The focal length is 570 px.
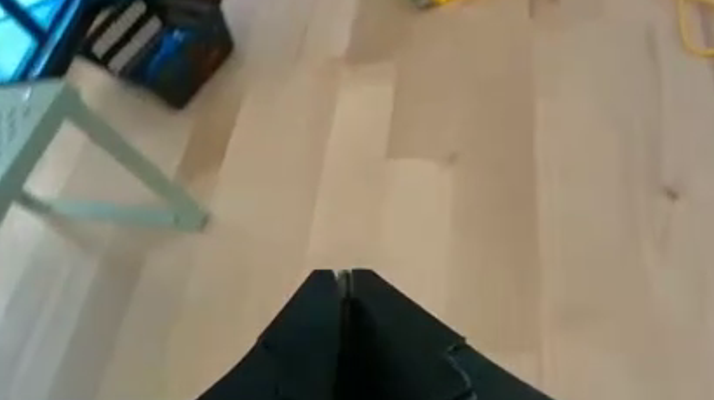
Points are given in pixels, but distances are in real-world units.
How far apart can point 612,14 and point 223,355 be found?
1.096ft

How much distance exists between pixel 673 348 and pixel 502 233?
97mm

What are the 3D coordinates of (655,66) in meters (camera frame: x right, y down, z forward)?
(0.174, -0.079, 0.354)

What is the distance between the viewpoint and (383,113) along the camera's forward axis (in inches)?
16.30

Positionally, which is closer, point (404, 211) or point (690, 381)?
point (690, 381)

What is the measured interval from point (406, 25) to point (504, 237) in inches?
8.33

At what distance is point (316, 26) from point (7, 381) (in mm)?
388

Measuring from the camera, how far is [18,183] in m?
0.28

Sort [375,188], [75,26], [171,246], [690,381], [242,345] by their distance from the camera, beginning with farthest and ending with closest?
[75,26] → [171,246] → [375,188] → [242,345] → [690,381]

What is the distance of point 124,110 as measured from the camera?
0.55 meters

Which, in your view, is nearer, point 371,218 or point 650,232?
point 650,232

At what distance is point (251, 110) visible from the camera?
0.47 metres

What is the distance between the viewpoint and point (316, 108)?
0.44m

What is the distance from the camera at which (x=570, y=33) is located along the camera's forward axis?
1.289 ft

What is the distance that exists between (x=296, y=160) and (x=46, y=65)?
1.356 ft

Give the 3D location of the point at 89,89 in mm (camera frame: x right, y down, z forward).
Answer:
(-302, -125, 604)

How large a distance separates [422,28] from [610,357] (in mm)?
279

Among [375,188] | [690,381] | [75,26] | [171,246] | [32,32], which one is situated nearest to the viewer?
[690,381]

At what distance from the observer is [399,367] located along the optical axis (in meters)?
0.07

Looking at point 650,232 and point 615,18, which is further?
point 615,18

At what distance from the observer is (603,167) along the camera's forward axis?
33.0 centimetres

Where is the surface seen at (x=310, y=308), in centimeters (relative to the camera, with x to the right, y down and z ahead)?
(-0.7, 1.7, 8.6)

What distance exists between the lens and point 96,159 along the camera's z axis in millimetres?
523
